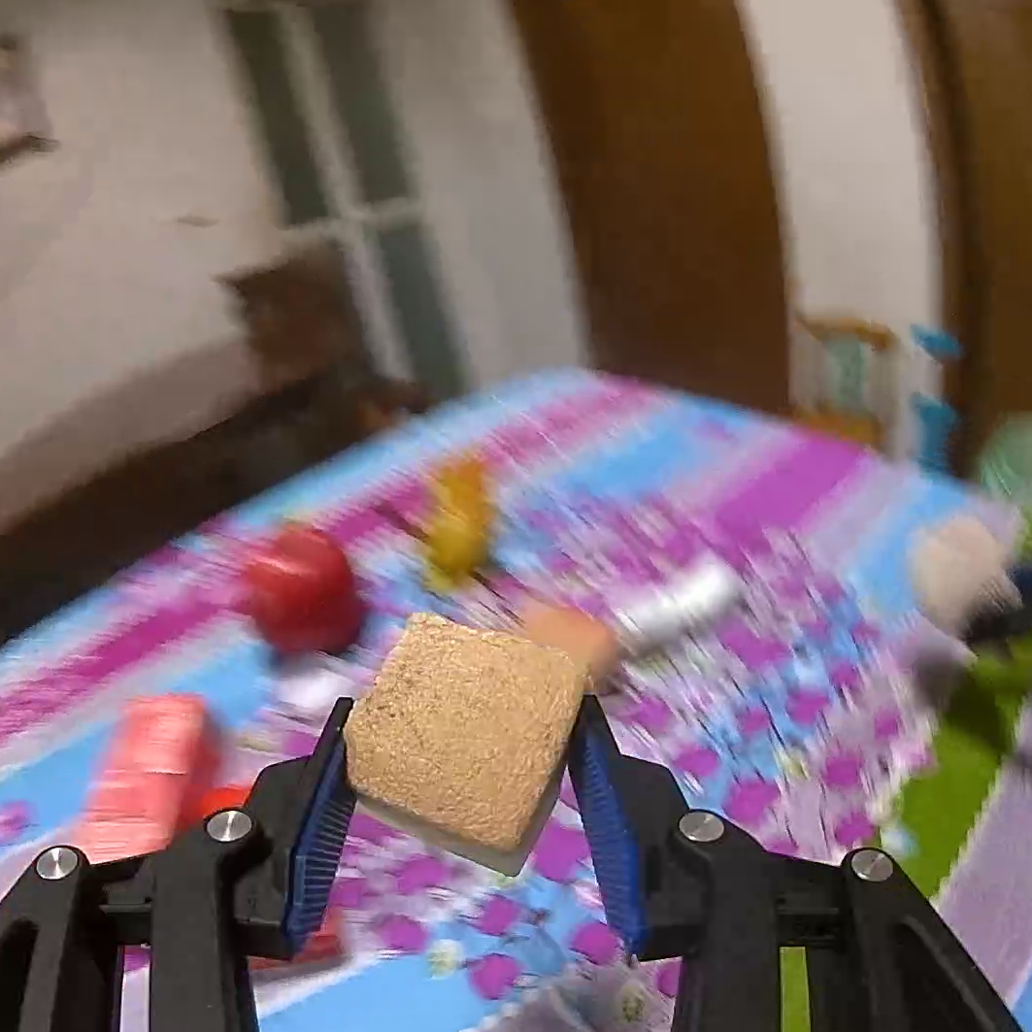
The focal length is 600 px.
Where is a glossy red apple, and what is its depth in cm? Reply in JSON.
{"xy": [302, 601], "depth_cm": 32.1}
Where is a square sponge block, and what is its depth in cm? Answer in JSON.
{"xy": [458, 737], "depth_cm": 9.1}
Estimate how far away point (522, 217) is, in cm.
193.3
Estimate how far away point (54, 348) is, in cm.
151.4
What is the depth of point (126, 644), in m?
0.392
